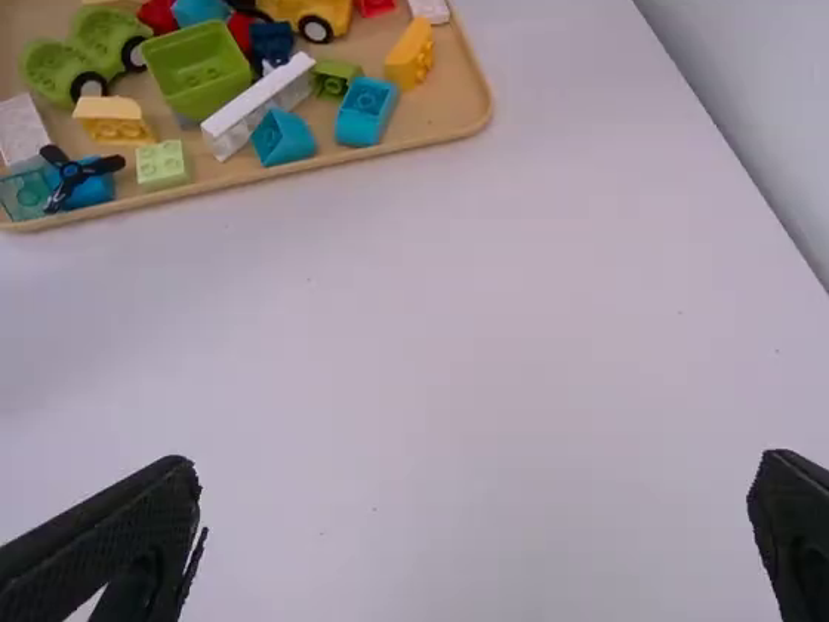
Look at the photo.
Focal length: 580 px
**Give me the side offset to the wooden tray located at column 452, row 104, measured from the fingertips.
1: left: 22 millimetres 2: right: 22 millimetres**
1

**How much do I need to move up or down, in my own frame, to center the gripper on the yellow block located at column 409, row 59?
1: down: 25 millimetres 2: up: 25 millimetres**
2

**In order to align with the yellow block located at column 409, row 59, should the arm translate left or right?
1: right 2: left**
2

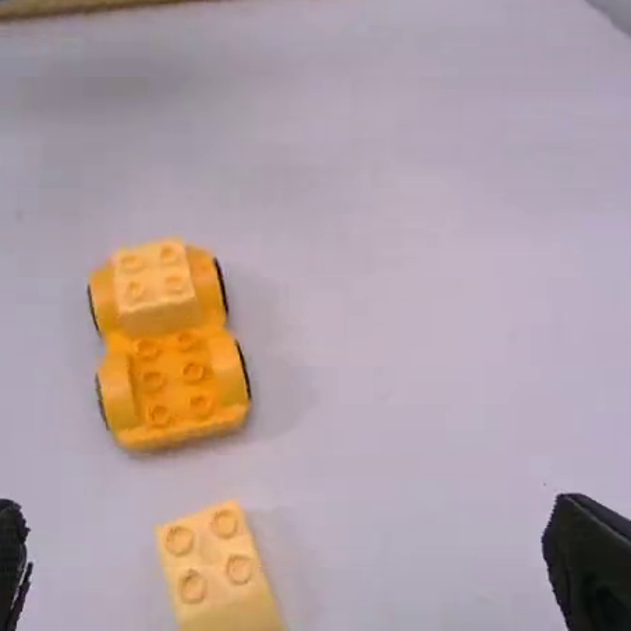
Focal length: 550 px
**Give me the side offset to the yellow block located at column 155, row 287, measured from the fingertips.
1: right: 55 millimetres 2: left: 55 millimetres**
2

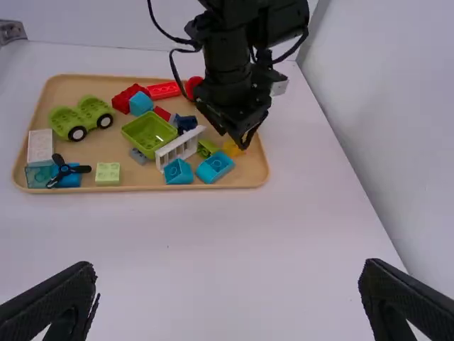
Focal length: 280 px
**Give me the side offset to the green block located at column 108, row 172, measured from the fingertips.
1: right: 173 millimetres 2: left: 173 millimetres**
2

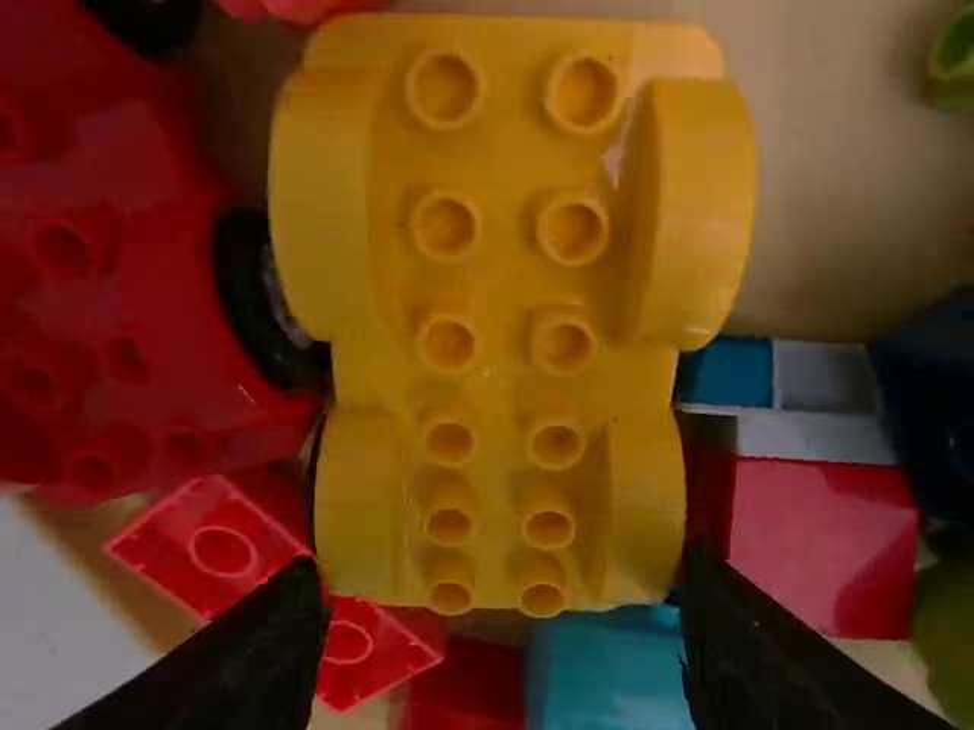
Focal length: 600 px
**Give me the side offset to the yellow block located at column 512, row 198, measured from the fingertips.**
Right: 1 millimetre

